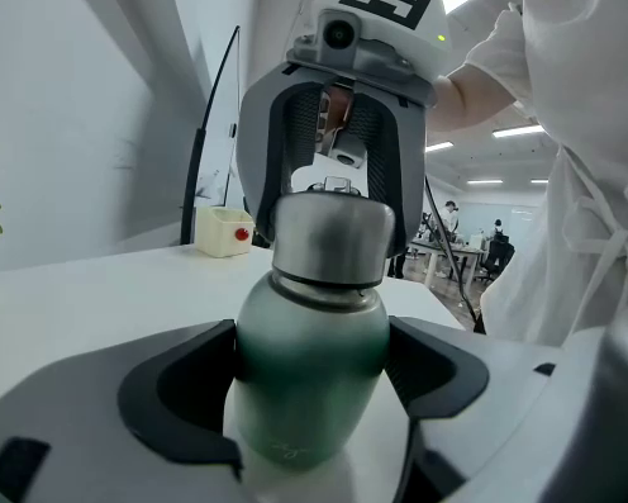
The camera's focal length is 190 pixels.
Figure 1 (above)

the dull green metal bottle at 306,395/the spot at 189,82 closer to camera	the dull green metal bottle at 306,395
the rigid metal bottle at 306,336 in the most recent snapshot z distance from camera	7.7 cm
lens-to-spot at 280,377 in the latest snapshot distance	8.0 cm
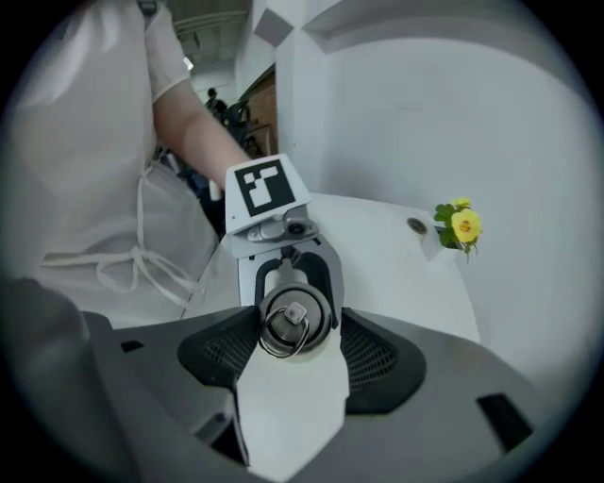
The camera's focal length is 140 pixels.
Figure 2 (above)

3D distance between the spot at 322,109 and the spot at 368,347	119.4 cm
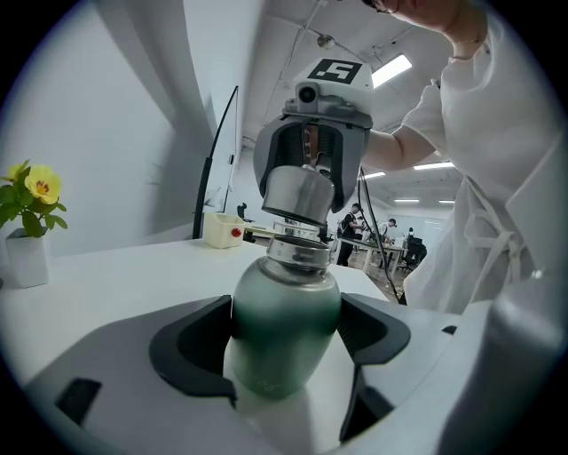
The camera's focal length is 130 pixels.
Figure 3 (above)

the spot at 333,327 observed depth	8.2 cm
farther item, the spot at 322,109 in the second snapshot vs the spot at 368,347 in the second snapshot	the spot at 322,109 in the second snapshot
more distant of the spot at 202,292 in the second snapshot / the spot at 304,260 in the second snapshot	the spot at 202,292 in the second snapshot
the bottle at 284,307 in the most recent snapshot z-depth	7.4 cm
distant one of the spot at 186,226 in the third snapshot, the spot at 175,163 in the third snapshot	the spot at 186,226 in the third snapshot
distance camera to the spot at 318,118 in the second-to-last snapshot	81.7 cm
